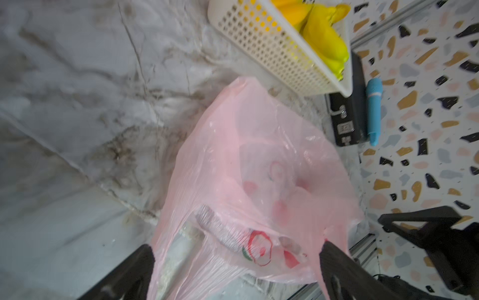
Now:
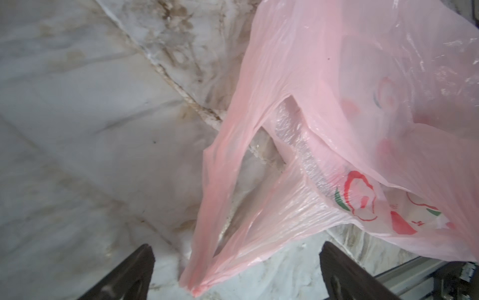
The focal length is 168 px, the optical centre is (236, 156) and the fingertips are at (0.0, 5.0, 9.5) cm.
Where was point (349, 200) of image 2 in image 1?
[252, 253]
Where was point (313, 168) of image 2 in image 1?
[226, 235]
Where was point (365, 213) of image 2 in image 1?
[263, 259]
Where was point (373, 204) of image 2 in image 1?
[271, 250]
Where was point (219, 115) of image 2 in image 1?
[155, 213]
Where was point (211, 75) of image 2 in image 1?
[149, 187]
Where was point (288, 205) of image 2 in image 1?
[203, 271]
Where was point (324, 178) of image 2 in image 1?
[234, 240]
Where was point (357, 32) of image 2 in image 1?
[251, 139]
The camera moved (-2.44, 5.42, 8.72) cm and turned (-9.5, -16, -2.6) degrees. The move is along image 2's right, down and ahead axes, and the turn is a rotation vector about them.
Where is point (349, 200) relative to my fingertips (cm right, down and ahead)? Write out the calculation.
In image 1: (252, 253)
Lens distortion: small
Corrected for the turn = (252, 253) rotated by (9.5, 16, 2.6) degrees = (295, 225)
Disparity in x = 295 − 349 = -54 px
Pixels from centre = 295 − 236 = 59 px
Depth = (focal length × move right − pixels from centre × move ahead) ÷ disparity = (168 × (-2.44) − 59 × 8.72) ÷ (-54) = (-409.92 − 514.48) ÷ (-54) = -924.4 ÷ (-54) = 17.1 cm
Right of the camera ≈ 11.5 cm
Down from the camera ≈ 4.2 cm
From the fingertips = (right, down, depth) − fingertips = (11.5, 4.2, 17.1) − (0.0, 5.0, 9.5) = (11.5, -0.8, 7.6) cm
Would closing now pinch that exact spot? no
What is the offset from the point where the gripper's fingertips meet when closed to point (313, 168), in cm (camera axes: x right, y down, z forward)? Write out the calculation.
In image 1: (226, 235)
Lens distortion: small
Corrected for the turn = (226, 235) rotated by (9.5, 16, 2.6) degrees = (270, 205)
Disparity in x = 270 − 313 = -43 px
Pixels from centre = 270 − 236 = 34 px
Depth = (focal length × move right − pixels from centre × move ahead) ÷ disparity = (168 × (-2.44) − 34 × 8.72) ÷ (-43) = (-409.92 − 296.48) ÷ (-43) = -706.4 ÷ (-43) = 16.4 cm
Right of the camera = (x − centre x) × depth ÷ focal length = (313 − 236) × 16.4 ÷ 168 = 7.5 cm
Down from the camera = (y − centre y) × depth ÷ focal length = (168 − 156) × 16.4 ÷ 168 = 1.2 cm
From the fingertips = (right, down, depth) − fingertips = (7.5, 1.2, 16.4) − (0.0, 5.0, 9.5) = (7.5, -3.8, 6.9) cm
Would closing now pinch that exact spot? no
